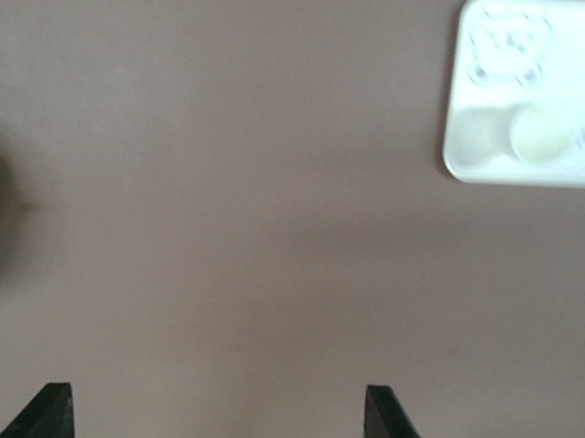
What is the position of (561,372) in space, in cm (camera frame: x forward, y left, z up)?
(73.8, -38.3, -21.9)

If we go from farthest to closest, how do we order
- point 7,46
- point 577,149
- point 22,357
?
1. point 577,149
2. point 22,357
3. point 7,46

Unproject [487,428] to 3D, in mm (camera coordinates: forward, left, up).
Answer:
(740, -282, -305)

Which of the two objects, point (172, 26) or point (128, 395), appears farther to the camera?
point (128, 395)

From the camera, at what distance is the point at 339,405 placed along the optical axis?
700 millimetres

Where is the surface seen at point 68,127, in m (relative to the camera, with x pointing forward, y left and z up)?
(0.576, 0.270, 0.110)

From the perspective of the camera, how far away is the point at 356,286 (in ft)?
2.19

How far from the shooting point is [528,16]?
2.046 feet

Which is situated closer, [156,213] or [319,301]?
[156,213]

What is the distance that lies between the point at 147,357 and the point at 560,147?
0.56 m

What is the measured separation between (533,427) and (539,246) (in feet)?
0.90

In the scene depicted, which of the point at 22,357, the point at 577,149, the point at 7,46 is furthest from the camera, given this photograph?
the point at 577,149

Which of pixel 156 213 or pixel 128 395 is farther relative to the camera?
pixel 128 395

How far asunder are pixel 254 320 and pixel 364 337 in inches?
6.01

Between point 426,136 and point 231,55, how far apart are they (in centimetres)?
26.3

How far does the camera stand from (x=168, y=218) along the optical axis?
61.5cm

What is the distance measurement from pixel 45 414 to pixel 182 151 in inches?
19.61

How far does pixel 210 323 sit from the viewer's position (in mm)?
650

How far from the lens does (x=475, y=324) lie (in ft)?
2.31

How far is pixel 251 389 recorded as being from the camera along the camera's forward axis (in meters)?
0.68

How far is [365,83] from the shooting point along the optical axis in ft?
2.02

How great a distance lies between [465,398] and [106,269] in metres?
0.53

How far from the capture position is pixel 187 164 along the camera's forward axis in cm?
60.5
